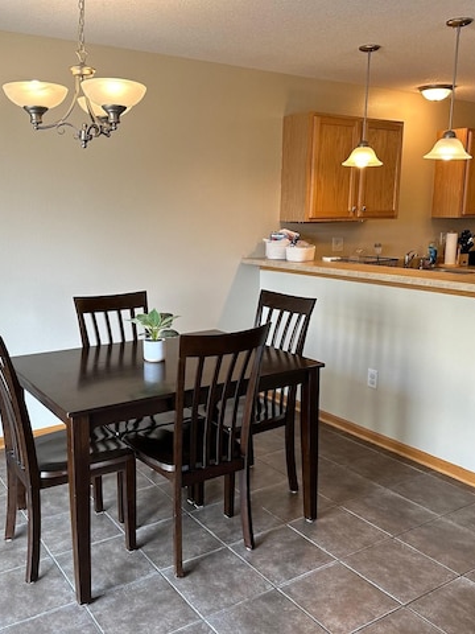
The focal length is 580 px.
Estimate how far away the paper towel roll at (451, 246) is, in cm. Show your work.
Edges: (451, 232), (450, 265)
True size ≈ 31.3 cm
Size in the image = √((451 − 450)² + (265 − 232)²) = 33 px
Depth = focal length × true size ÷ size in the image = 580 × 31.3 ÷ 33 = 550.1 cm
